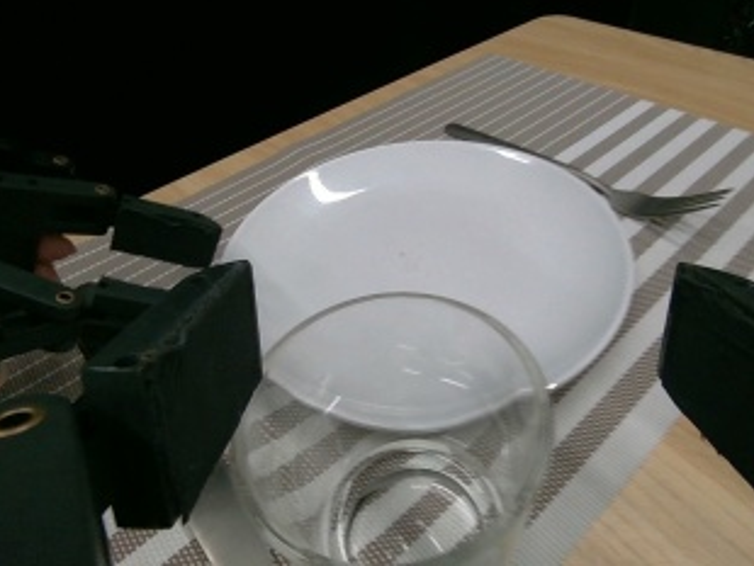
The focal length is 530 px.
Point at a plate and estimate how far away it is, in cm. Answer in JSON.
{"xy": [456, 219], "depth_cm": 29.7}
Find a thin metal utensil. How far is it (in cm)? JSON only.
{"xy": [636, 205], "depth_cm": 29.9}
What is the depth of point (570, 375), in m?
0.201
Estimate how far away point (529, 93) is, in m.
0.416
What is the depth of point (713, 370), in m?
0.083
